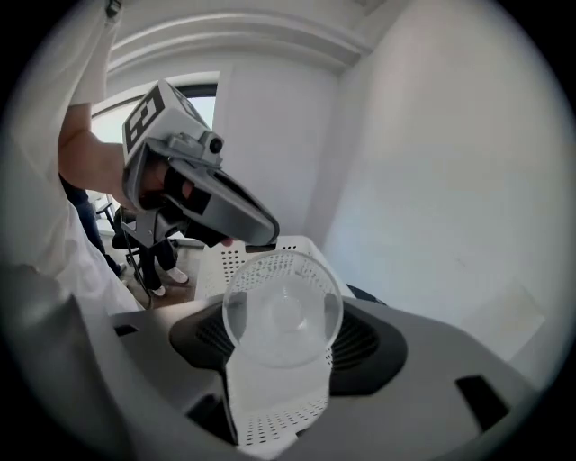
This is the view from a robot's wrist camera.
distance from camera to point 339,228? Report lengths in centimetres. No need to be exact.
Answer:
92
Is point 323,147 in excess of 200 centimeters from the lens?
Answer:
No
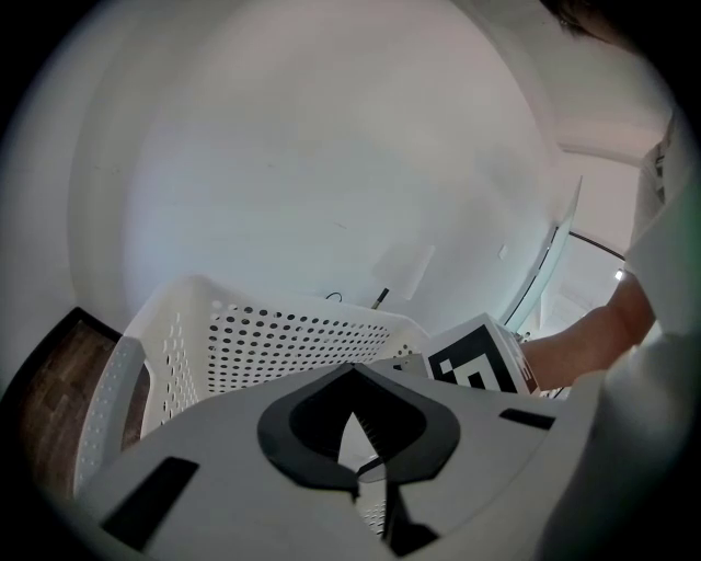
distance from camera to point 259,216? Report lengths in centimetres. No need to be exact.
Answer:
46
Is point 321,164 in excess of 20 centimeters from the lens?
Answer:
Yes
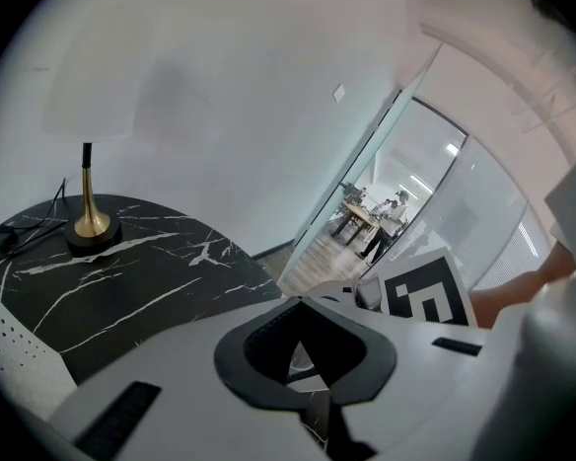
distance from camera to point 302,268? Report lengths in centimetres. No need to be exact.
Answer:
172
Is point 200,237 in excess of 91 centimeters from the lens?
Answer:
No
